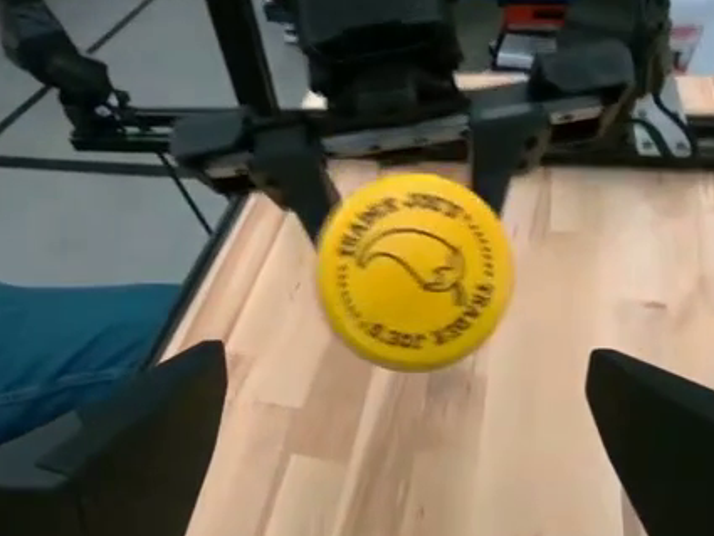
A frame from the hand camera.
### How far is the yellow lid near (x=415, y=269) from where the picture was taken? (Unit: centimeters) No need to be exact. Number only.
13

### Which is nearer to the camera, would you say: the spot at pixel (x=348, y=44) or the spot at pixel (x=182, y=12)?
spot at pixel (x=348, y=44)

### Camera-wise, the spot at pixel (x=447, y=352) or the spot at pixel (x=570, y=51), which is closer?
spot at pixel (x=447, y=352)

